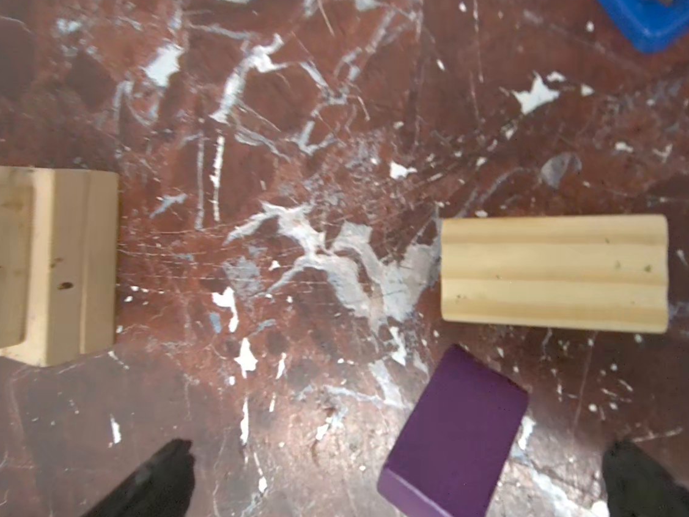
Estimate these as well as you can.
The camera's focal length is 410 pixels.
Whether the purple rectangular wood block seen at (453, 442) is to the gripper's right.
yes
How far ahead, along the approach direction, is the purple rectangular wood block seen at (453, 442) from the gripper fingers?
19 mm
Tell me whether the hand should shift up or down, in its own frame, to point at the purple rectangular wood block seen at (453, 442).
down
